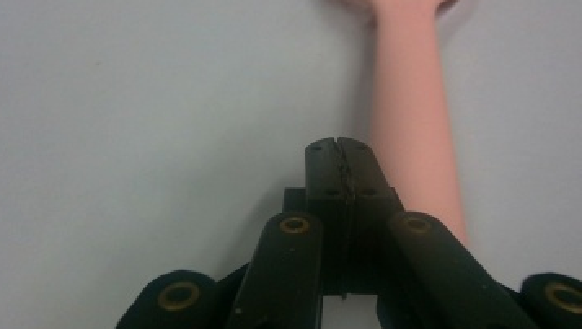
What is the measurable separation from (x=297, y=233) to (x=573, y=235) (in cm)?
10.2

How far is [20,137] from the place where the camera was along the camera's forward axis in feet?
0.48

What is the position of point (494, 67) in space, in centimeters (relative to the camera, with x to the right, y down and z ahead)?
(8.2, -3.9, 13.9)

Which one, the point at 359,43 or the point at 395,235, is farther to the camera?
the point at 359,43

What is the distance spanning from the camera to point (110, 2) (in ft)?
0.56

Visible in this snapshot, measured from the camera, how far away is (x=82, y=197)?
0.14 m

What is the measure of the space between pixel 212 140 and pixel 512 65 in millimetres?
124

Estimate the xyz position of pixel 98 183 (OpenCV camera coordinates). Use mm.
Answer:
(-74, 7, 137)

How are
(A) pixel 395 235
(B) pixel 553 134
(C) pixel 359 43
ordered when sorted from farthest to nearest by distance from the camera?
(C) pixel 359 43 → (B) pixel 553 134 → (A) pixel 395 235

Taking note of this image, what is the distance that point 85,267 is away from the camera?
0.12 meters

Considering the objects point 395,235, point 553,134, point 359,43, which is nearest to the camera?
point 395,235

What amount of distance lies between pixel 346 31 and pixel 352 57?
0.01 m

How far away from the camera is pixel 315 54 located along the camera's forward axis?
0.489 ft

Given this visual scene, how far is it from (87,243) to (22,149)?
53 millimetres

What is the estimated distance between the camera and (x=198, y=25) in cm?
16.1

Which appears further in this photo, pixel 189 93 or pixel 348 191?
pixel 189 93

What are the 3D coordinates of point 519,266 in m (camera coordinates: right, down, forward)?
(0.074, 0.033, 0.112)

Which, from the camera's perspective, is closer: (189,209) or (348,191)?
(348,191)

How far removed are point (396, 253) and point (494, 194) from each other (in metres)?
0.08

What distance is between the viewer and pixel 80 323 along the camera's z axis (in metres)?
0.12

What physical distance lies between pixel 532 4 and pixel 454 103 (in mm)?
64

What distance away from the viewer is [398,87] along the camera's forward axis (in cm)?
9.6

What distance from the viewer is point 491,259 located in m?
0.11
